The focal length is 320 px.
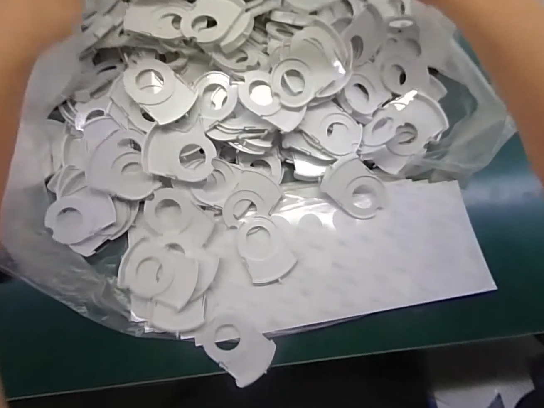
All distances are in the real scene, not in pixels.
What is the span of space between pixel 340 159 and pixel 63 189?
334 millimetres

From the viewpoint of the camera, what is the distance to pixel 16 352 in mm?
353

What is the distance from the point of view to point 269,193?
0.396 m

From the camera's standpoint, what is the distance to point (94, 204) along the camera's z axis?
37.9cm

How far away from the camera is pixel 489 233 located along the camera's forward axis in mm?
392

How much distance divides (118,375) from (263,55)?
0.452 m

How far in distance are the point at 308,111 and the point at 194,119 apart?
0.443ft

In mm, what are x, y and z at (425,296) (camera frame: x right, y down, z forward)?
(174, 104, 365)

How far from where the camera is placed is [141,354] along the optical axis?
0.447m

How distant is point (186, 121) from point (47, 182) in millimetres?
195

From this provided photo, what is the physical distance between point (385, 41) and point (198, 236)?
1.169 ft

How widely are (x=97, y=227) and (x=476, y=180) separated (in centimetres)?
48.5

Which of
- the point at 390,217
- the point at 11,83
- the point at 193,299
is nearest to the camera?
the point at 11,83

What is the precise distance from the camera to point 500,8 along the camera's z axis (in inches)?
9.75

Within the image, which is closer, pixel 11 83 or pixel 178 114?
pixel 11 83

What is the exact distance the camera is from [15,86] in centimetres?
26.1

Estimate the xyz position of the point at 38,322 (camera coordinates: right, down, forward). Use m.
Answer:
(-0.271, 0.137, 0.374)

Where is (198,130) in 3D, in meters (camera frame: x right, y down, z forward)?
(-0.085, -0.085, 0.372)

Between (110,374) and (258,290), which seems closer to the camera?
(258,290)

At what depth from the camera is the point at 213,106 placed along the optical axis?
379 millimetres

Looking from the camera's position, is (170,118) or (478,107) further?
(478,107)

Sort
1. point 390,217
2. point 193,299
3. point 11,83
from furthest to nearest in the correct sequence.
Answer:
point 390,217, point 193,299, point 11,83

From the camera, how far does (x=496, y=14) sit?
25.1 centimetres
